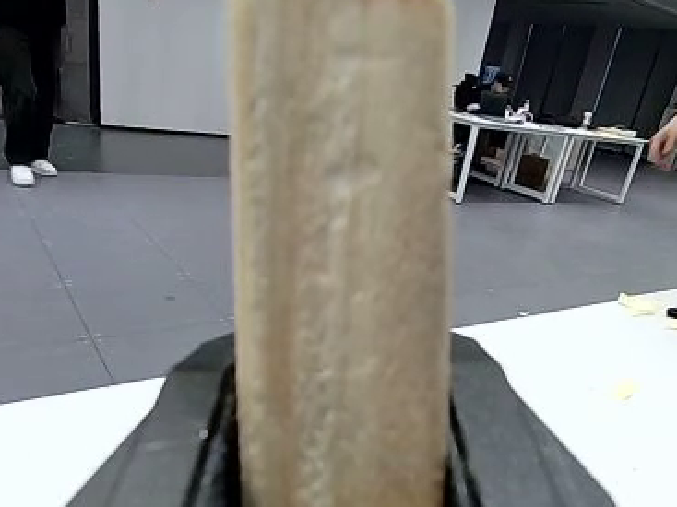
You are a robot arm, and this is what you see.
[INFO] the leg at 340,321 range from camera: 0.060 metres
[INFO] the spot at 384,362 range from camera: 0.060 metres
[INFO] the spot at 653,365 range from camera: 0.627 metres
